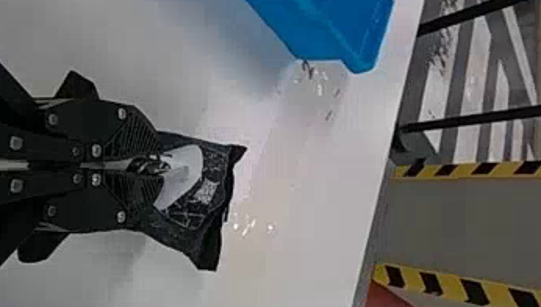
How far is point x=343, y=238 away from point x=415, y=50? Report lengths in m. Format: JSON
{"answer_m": 2.45}

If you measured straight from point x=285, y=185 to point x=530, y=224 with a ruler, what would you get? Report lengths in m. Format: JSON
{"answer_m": 1.65}

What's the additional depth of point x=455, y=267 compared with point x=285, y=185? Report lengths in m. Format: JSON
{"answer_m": 1.27}

